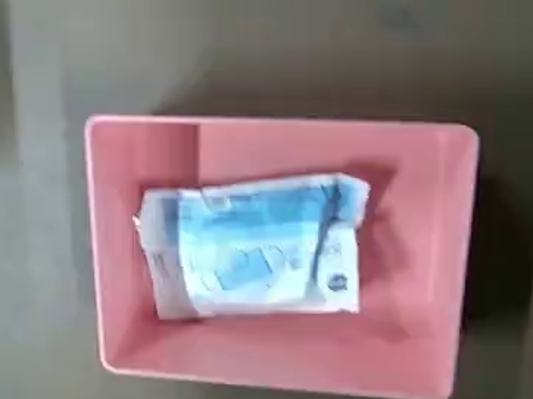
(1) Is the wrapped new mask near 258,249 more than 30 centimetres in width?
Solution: no
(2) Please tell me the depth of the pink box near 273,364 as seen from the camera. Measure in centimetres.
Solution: 55 centimetres
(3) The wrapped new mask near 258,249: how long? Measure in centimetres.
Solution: 22 centimetres
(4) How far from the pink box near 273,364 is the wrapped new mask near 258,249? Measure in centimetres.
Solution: 11 centimetres
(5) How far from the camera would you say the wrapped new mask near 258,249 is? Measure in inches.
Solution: 22 inches
